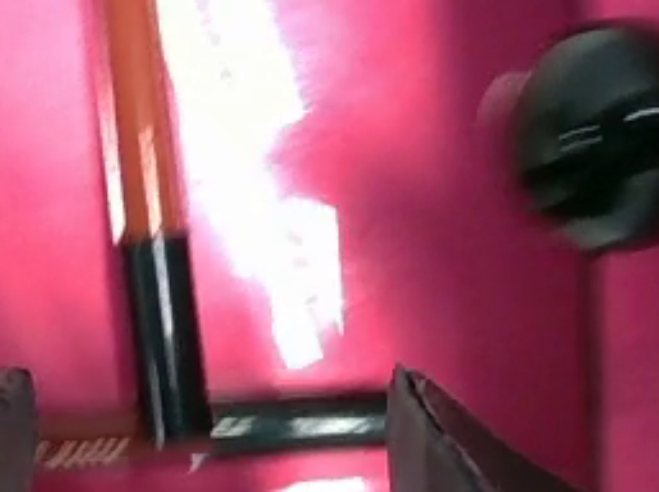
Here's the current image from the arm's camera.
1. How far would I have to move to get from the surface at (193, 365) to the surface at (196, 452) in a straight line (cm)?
1.7 cm
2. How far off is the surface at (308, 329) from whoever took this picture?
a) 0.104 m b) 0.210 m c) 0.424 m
b
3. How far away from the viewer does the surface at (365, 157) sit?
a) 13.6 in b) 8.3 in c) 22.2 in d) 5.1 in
b
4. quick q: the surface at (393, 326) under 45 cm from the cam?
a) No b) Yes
b
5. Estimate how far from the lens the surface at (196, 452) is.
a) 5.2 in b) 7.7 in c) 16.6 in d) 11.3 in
b
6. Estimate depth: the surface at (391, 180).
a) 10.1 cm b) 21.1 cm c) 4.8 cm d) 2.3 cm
b
